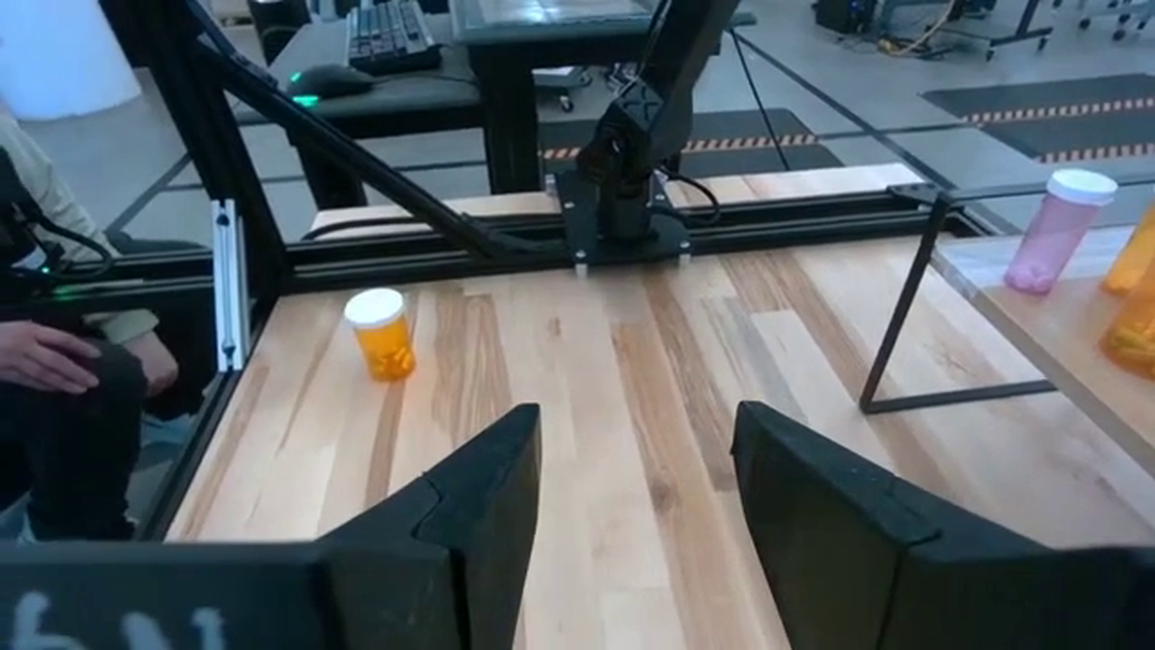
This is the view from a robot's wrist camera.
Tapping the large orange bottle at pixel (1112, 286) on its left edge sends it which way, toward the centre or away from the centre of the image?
Away from the centre
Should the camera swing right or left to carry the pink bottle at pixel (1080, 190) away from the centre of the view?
Left
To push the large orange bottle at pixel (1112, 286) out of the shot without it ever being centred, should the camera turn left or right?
Left
